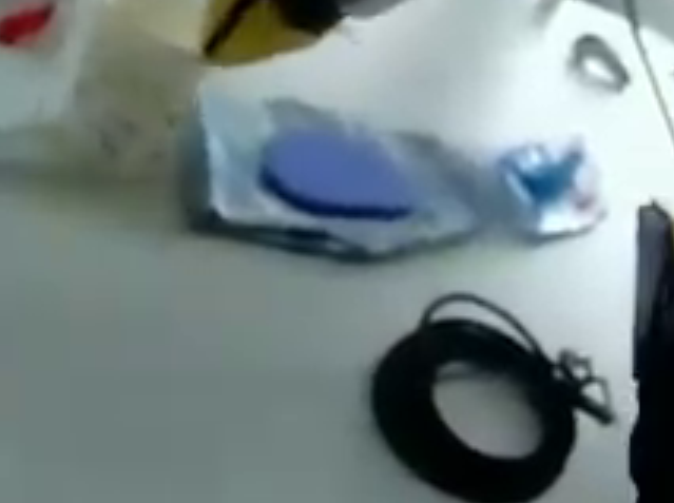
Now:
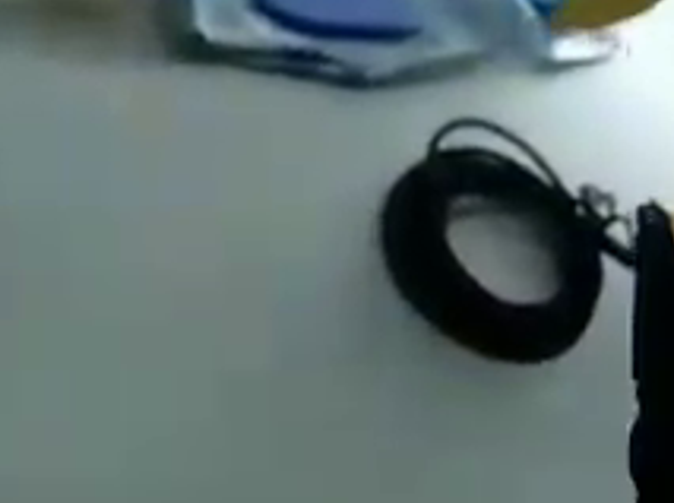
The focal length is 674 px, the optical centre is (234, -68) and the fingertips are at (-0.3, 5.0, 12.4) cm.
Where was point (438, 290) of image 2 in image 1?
[424, 444]
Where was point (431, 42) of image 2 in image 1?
[427, 221]
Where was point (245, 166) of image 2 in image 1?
[252, 332]
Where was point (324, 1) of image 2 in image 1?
[329, 183]
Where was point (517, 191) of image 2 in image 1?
[501, 358]
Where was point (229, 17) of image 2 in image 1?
[242, 197]
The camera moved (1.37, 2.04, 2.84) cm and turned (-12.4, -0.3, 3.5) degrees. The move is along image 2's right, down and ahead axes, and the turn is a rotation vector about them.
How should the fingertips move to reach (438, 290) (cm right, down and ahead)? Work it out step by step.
In image 1: (424, 444)
Lens distortion: too large to triangulate
Depth by eye ~ 20.8 cm
Right of the camera ~ 7.3 cm
Down from the camera ~ 12.8 cm
From the fingertips = (right, down, depth) - fingertips = (7.3, 12.8, 20.8) - (-0.3, 5.0, 12.4) = (7.6, 7.8, 8.4) cm
Between the fingers? no
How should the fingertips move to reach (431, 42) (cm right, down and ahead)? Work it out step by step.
In image 1: (427, 221)
Lens distortion: too large to triangulate
Depth by eye ~ 36.7 cm
Right of the camera ~ 11.2 cm
Down from the camera ~ 6.2 cm
From the fingertips = (right, down, depth) - fingertips = (11.2, 6.2, 36.7) - (-0.3, 5.0, 12.4) = (11.5, 1.2, 24.3) cm
Between the fingers? no
